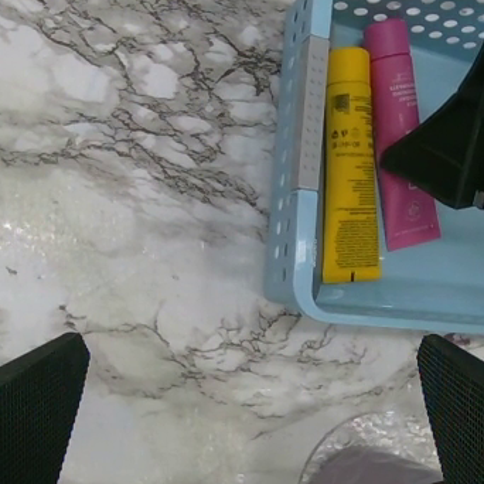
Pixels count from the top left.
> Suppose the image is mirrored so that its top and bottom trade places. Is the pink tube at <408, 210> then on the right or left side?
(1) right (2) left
(1) right
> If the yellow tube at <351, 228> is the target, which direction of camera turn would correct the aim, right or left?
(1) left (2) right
(2) right
